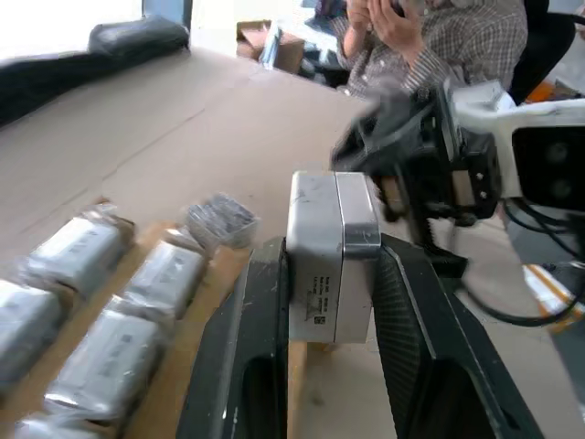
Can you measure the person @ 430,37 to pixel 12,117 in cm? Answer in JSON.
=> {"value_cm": 82}
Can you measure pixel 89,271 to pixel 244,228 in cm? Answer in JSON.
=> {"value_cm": 11}
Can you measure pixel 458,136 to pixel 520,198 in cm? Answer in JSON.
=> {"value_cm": 4}
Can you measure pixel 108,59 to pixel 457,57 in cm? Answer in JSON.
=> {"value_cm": 72}
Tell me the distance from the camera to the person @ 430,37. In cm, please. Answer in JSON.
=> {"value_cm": 82}
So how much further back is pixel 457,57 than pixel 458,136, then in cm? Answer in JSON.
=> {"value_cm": 65}
